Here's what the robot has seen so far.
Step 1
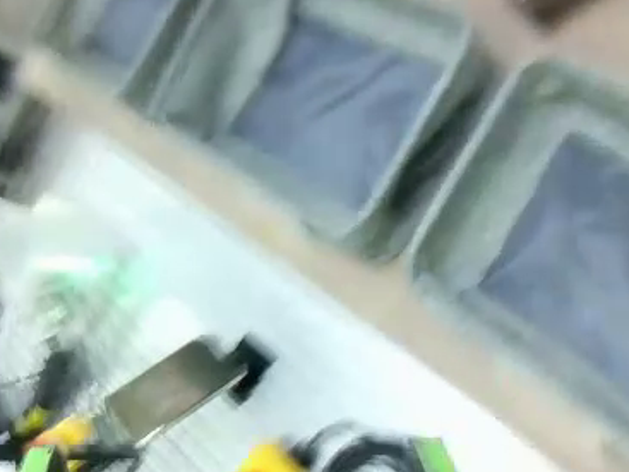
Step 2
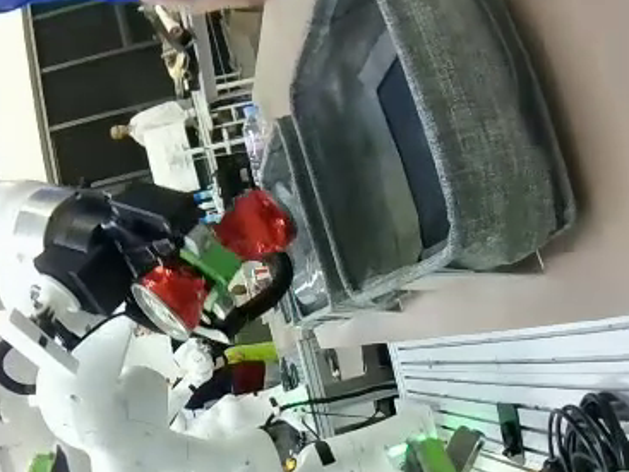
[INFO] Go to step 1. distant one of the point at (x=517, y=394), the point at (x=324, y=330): point at (x=324, y=330)
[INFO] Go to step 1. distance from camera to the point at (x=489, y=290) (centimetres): 50.4
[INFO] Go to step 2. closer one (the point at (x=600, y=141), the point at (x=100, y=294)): point at (x=600, y=141)
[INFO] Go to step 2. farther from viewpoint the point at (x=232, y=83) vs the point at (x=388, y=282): point at (x=232, y=83)
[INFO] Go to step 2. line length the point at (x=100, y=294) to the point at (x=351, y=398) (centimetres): 215.8
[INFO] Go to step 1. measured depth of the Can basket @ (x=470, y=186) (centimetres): 50.1
